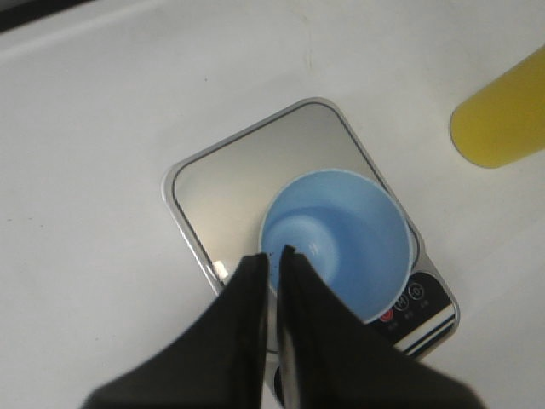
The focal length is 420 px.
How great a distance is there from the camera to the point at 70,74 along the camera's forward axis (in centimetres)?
32.2

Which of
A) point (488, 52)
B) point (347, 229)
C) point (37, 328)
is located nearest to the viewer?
point (347, 229)

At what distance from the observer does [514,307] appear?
1.081 ft

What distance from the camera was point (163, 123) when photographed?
1.061ft

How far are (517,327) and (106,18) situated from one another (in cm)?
40.5

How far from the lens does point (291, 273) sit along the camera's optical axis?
0.107 m

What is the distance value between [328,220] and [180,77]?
17.0 centimetres

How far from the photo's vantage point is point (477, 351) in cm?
31.6

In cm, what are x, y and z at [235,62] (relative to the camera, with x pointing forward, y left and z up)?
(34.5, 3.1, 10.1)

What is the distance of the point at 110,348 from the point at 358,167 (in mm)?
209

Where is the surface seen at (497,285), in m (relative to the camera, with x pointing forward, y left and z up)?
(0.332, -0.177, -0.079)

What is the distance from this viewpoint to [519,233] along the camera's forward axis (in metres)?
0.345

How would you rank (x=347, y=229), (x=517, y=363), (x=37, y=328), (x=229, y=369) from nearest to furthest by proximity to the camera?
(x=229, y=369)
(x=347, y=229)
(x=37, y=328)
(x=517, y=363)

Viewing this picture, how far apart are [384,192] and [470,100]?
18.8 centimetres

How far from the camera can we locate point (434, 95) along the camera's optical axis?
0.367 metres

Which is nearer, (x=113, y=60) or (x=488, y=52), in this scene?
(x=113, y=60)

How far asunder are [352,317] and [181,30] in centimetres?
31.8

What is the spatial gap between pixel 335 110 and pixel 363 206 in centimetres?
10.6

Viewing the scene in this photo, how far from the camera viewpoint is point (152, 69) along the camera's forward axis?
0.333 m

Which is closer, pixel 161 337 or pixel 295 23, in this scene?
pixel 161 337

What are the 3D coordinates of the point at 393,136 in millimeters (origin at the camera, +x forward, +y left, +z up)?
(351, -101, 41)

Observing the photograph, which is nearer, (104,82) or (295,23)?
(104,82)

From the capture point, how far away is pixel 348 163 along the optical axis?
29.8 centimetres
